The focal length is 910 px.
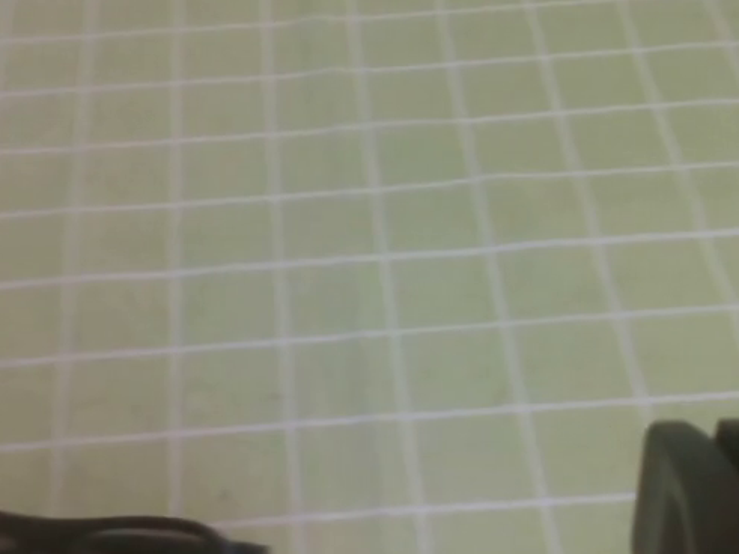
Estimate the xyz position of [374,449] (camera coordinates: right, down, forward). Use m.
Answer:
(0.002, 0.069, 0.364)

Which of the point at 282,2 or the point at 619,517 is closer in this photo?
the point at 619,517

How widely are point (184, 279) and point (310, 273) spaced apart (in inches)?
2.28

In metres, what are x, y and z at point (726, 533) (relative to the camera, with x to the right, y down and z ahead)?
(0.034, 0.024, 0.086)

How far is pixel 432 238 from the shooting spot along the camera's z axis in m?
0.419

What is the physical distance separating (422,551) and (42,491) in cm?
15.5

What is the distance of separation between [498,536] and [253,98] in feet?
0.840

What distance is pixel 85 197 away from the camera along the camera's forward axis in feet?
1.462

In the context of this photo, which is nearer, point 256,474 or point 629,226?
point 256,474

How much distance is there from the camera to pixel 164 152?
458 millimetres

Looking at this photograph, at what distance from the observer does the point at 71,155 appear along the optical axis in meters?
0.461

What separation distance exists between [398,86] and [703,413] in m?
0.222

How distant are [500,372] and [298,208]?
127 millimetres

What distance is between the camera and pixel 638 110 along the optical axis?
17.86 inches

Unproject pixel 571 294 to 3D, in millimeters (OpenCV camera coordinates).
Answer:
(88, 8, 397)

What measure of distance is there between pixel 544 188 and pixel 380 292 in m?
0.094

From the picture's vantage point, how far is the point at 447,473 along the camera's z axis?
35.6 centimetres

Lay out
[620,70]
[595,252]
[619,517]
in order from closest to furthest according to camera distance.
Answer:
1. [619,517]
2. [595,252]
3. [620,70]

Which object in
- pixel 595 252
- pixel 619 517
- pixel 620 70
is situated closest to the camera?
pixel 619 517

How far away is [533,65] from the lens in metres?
0.476

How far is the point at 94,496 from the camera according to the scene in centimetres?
36.3

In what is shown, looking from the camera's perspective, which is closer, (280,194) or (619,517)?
(619,517)

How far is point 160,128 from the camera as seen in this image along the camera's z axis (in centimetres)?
46.7
